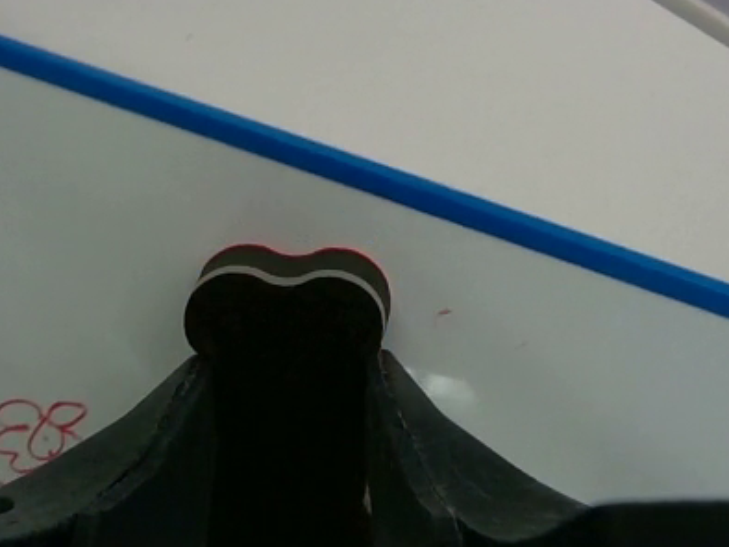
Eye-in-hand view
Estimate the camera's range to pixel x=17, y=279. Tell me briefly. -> Maybe 6.7 inches.
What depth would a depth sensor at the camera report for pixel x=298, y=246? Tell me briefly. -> Pixel x=298, y=246 sits about 6.1 inches away.
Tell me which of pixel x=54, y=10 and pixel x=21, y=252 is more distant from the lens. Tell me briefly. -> It's pixel x=54, y=10.
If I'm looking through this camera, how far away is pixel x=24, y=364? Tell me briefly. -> Depth: 7.0 inches.
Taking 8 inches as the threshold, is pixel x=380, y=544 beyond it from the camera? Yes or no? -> no
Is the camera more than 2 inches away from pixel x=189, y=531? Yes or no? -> yes
